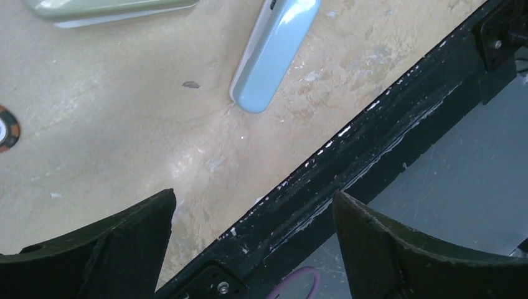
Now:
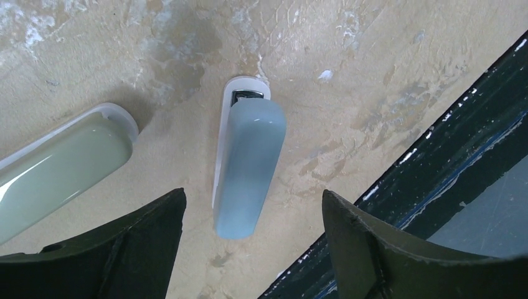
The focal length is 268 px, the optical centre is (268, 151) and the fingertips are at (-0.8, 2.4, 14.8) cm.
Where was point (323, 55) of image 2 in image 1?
out of view
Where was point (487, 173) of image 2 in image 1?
[421, 140]
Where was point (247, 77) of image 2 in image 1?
out of view
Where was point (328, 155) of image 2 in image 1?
[321, 83]
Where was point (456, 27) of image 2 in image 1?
[410, 16]
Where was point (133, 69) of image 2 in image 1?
out of view
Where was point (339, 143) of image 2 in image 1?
[330, 75]
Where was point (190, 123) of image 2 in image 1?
[234, 12]
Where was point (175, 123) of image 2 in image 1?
[223, 8]
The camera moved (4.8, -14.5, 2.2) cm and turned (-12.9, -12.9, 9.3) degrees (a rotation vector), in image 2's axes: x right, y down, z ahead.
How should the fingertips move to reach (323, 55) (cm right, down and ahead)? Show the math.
Match in image 1: out of view, so can't triangulate
Depth by eye ≈ 17.3 cm
Right of the camera = (x − centre x) × depth / focal length = (323 − 268) × 17.3 / 268 = 3.6 cm
Down from the camera = (y − centre y) × depth / focal length = (55 − 151) × 17.3 / 268 = -6.2 cm
From the fingertips = (right, down, depth) − fingertips = (3.6, -6.2, 17.3) − (-0.8, 2.4, 14.8) = (4.4, -8.6, 2.5) cm
Would the fingertips close on that exact spot? no
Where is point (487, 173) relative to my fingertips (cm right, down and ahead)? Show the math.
Match in image 1: (421, 140)
Lens distortion: small
Without the rotation = (421, 140) rotated by (12.9, 12.9, -9.3) degrees = (516, 33)
Shift in y = 33 − 173 = -140 px
Pixels from centre = 33 − 151 = -118 px
Depth = (focal length × move down − pixels from centre × move ahead) / shift = (268 × (-14.5) − (-118) × 2.2) / (-140) = (-3886 − (-259.6)) / (-140) = -3626.4 / (-140) = 25.9 cm
Right of the camera ≈ 21.5 cm
Down from the camera ≈ 2.1 cm
From the fingertips = (right, down, depth) − fingertips = (21.5, 2.1, 25.9) − (-0.8, 2.4, 14.8) = (22.3, -0.3, 11.1) cm
Would the fingertips close on that exact spot? no
